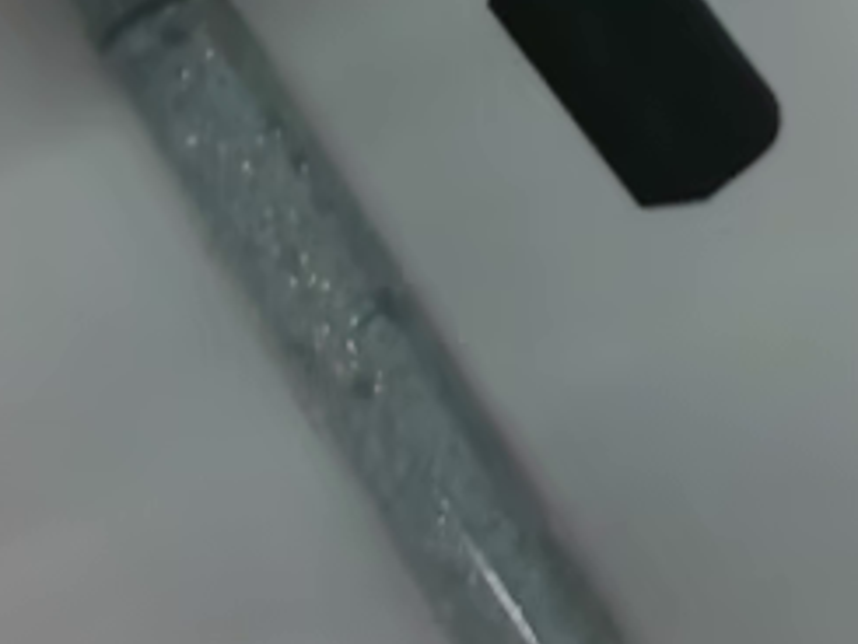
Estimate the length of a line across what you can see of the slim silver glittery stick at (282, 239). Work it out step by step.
Actual span ≈ 1.4 cm
Endpoints: (229, 272), (351, 197)
Span in pixels = √((351 - 229)² + (272 - 197)²) = 143 px
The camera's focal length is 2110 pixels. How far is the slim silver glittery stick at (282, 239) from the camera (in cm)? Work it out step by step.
Depth = focal length × actual span / span in pixels = 2110 × 1.4 / 143 = 20.7 cm
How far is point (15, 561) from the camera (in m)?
0.208
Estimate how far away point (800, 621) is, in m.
0.209
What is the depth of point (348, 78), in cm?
21.7
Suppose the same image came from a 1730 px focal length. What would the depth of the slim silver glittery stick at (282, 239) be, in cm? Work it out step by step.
Depth = focal length × actual span / span in pixels = 1730 × 1.4 / 143 = 16.9 cm
